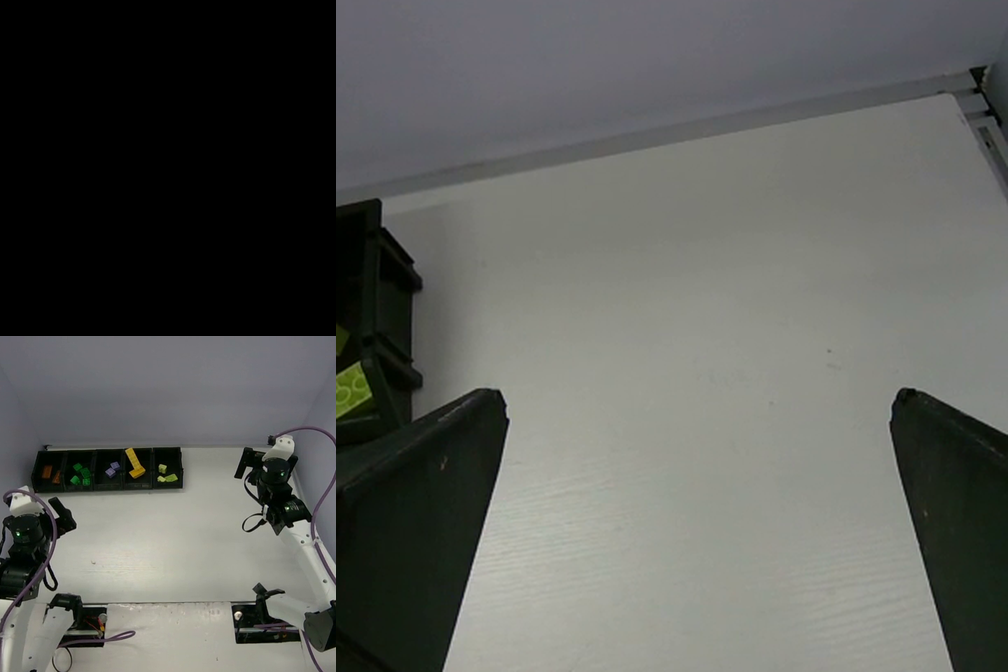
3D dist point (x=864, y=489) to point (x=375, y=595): 37.8 centimeters
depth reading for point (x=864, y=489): 42.7 centimeters
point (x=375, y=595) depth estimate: 9.7 centimeters
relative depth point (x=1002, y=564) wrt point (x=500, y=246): -45.6 centimeters
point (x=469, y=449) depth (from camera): 13.4 centimeters
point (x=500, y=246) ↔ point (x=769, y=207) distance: 23.0 centimeters
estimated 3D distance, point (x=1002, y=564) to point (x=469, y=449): 9.9 centimeters
